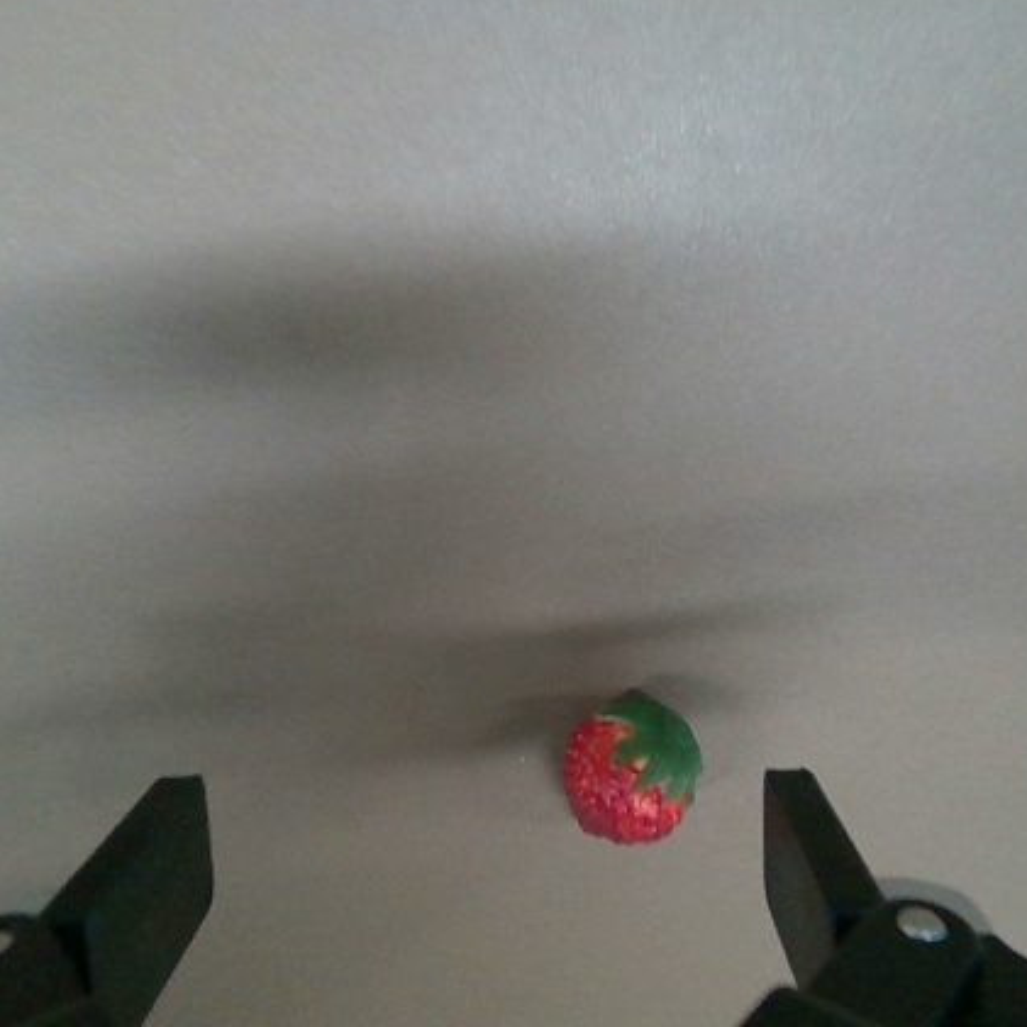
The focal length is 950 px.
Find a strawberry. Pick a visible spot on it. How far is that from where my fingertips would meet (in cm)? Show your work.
Where the fingertips would meet: at (487, 789), depth ≈ 16.4 cm
Strawberry: at (633, 757), depth ≈ 20.7 cm
Forward = object depth − fingertip depth = 20.7 − 16.4 = 4.3 cm
Right of the fingertips ≈ 2.9 cm
Down from the fingertips ≈ 0.9 cm
Distance = √(forward² + right² + down²) = √(4.3² + 2.9² + 0.9²) = 5.3 cm
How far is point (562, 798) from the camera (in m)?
0.235
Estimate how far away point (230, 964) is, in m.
0.244
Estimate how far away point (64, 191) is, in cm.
19.8
